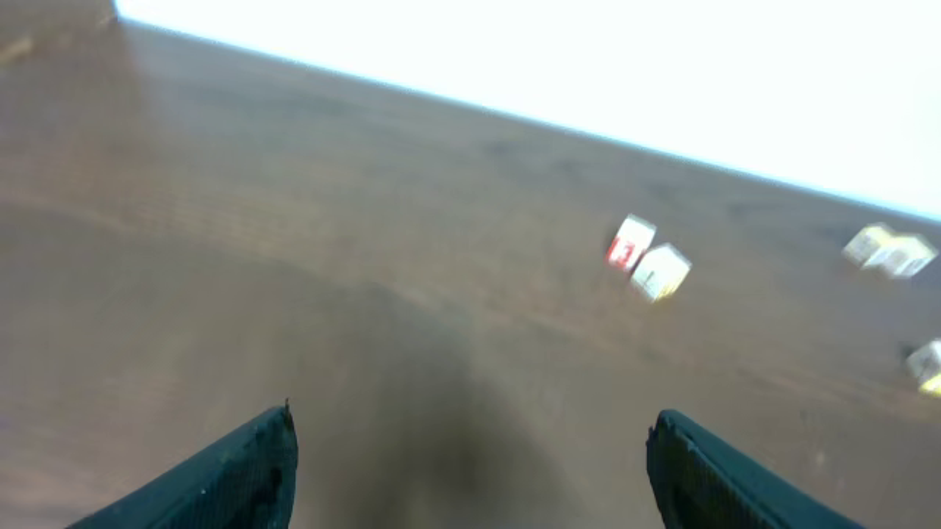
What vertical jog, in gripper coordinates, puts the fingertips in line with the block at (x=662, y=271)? 11.1 cm down
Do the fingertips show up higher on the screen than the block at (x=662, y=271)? no
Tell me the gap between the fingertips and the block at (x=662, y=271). 35.2 cm
